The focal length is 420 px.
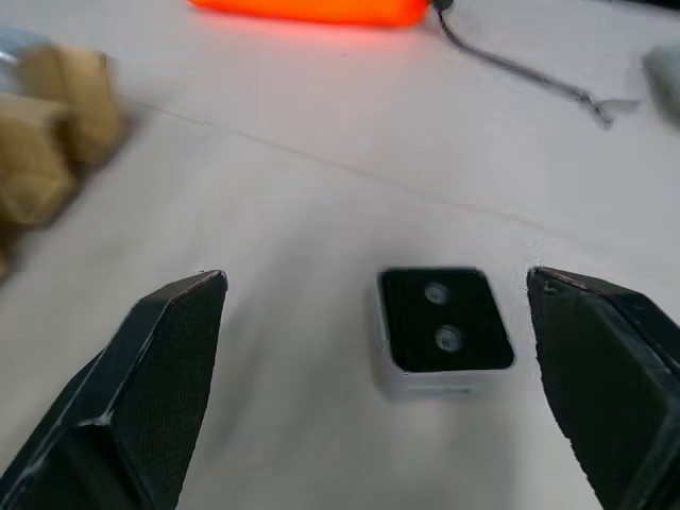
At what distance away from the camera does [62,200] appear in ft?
0.61

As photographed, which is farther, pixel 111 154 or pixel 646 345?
pixel 111 154

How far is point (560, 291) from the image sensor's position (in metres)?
0.09

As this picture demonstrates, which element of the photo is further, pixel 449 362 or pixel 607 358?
pixel 449 362

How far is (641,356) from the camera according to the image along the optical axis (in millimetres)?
62

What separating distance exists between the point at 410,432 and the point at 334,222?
100 mm

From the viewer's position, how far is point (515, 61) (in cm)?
32.0

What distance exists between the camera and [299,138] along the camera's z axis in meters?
0.24

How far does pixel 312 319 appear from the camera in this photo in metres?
0.16

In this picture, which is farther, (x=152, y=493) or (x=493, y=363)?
(x=493, y=363)

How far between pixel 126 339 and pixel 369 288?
119mm

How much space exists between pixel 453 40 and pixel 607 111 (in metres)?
0.13

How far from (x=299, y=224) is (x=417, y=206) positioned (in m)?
0.06

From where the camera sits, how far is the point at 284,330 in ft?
0.51

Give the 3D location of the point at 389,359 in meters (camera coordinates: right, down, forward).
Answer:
(0.017, 0.033, 0.132)

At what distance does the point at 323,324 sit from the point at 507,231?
4.20 inches

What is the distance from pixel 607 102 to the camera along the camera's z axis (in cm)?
28.8

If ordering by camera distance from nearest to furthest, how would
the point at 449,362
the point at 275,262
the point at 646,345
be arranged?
1. the point at 646,345
2. the point at 449,362
3. the point at 275,262

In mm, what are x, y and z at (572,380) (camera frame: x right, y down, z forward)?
(45, 24, 79)

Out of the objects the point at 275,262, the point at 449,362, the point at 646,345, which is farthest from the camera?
the point at 275,262

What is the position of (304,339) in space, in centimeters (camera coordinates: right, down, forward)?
(-1.1, 3.1, 15.5)

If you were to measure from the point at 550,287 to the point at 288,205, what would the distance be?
13.6 cm

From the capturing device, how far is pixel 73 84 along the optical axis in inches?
7.23
